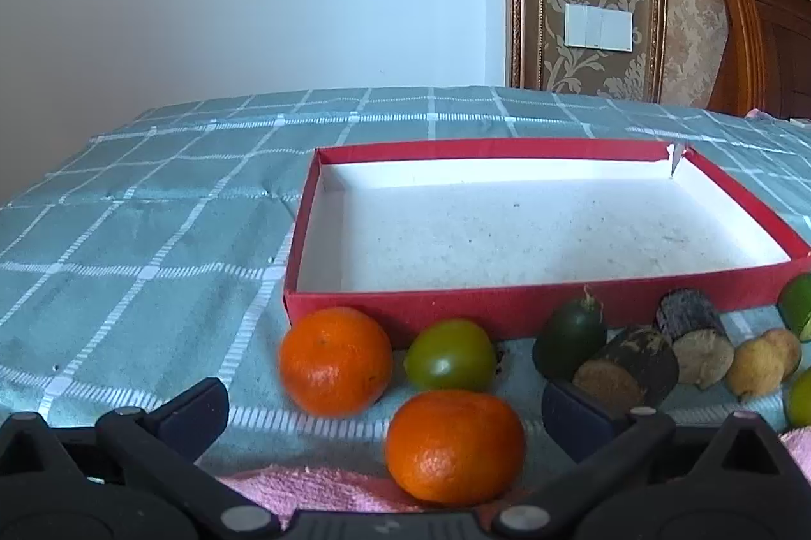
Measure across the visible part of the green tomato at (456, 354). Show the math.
Physical size ~ 3.5 cm
Opposite edges: (406, 354), (496, 355)
Size in pixels = sqrt((496 - 406)**2 + (355 - 354)**2) = 90 px
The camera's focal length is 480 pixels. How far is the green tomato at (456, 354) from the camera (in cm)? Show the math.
Depth = focal length * physical size / size in pixels = 480 * 3.5 / 90 = 18.7 cm
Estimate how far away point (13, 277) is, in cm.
28.0
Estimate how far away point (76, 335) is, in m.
0.226
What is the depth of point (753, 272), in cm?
19.8
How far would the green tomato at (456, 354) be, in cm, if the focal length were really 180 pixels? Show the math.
Depth = focal length * physical size / size in pixels = 180 * 3.5 / 90 = 7.0 cm
